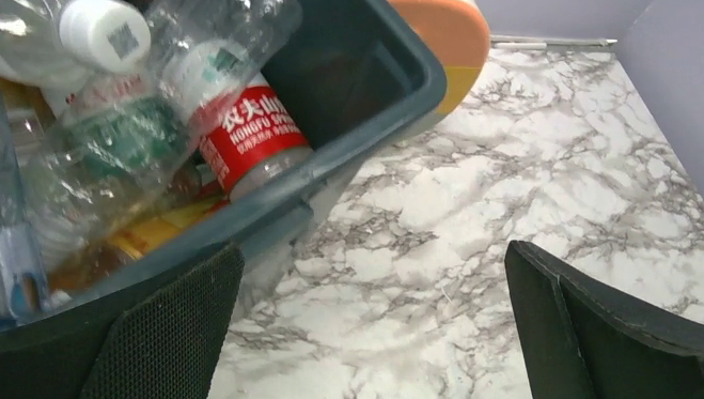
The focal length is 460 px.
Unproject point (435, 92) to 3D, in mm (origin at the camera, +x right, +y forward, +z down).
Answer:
(39, 212, -50)

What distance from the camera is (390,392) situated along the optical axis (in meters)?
0.485

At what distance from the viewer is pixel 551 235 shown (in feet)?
2.098

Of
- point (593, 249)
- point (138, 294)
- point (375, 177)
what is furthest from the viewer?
point (593, 249)

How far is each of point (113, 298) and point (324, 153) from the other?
0.095m

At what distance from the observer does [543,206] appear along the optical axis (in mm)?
660

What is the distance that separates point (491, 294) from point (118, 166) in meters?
0.458

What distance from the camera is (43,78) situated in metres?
0.212

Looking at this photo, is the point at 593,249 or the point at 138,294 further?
the point at 593,249

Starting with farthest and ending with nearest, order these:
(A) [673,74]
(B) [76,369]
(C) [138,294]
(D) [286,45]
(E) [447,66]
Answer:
1. (A) [673,74]
2. (E) [447,66]
3. (D) [286,45]
4. (C) [138,294]
5. (B) [76,369]

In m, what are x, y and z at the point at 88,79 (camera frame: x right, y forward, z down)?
(-0.124, 0.230, -0.057)

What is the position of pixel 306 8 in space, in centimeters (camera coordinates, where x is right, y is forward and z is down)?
(-2.6, 26.3, -10.8)

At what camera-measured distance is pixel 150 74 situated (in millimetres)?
238

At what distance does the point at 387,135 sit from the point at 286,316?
0.344 m

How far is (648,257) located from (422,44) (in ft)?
2.090

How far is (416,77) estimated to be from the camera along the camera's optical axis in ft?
0.725

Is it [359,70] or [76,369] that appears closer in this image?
[76,369]

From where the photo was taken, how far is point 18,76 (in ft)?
0.683

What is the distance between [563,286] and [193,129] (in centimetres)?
21.1

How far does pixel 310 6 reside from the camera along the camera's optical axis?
26.0cm

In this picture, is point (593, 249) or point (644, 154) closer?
point (593, 249)

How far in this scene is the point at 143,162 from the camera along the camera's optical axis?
24.9 centimetres

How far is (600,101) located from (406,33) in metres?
0.745
